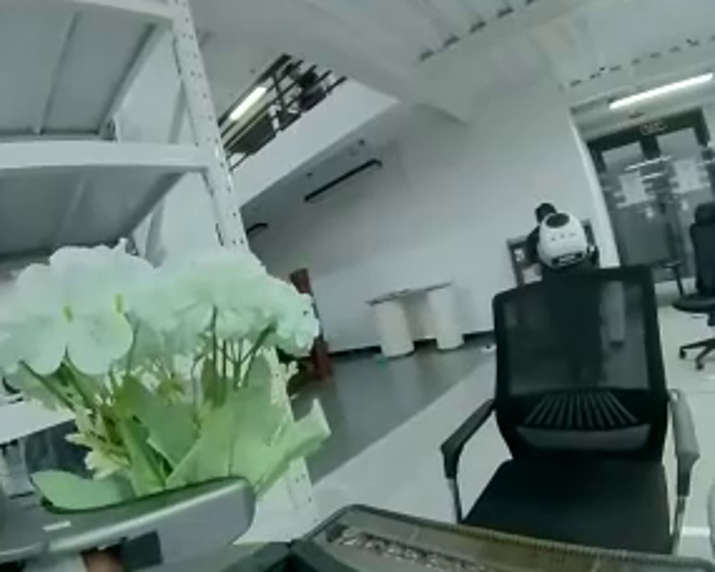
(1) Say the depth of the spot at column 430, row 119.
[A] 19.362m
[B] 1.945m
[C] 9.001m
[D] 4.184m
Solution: D
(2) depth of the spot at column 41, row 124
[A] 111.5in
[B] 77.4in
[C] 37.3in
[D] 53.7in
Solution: C
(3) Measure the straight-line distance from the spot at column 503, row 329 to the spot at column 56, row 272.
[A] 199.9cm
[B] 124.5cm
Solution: B
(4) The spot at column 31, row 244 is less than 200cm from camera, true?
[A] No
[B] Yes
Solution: B
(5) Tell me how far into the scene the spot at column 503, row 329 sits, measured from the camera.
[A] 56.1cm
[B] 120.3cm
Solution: B
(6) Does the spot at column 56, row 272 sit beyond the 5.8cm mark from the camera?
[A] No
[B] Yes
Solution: B
